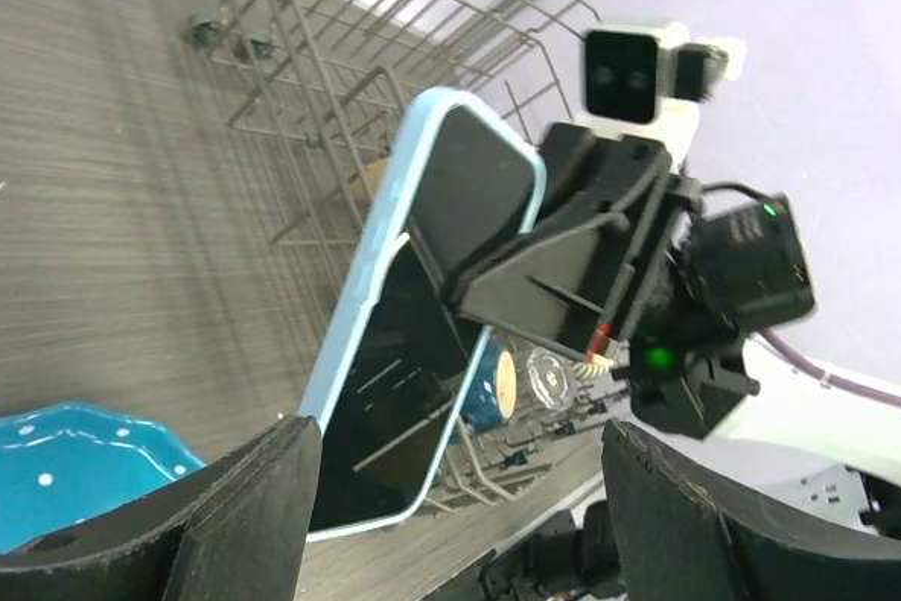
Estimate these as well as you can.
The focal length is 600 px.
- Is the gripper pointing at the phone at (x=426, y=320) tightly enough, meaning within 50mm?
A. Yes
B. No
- A. Yes
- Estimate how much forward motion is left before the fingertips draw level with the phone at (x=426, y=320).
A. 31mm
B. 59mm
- B. 59mm
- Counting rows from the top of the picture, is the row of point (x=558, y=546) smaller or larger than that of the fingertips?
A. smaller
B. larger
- B. larger
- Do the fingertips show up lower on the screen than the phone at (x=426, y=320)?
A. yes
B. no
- A. yes
